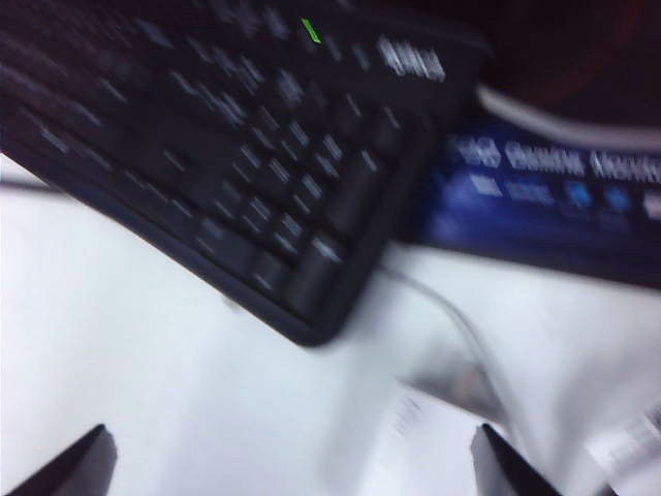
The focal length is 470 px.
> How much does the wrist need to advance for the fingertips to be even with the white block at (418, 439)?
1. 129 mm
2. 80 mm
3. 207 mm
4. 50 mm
4
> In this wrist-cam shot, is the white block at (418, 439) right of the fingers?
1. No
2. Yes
2
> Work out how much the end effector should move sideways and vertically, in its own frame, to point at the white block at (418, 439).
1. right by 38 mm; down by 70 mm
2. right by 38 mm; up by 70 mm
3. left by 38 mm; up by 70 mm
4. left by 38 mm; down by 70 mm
1
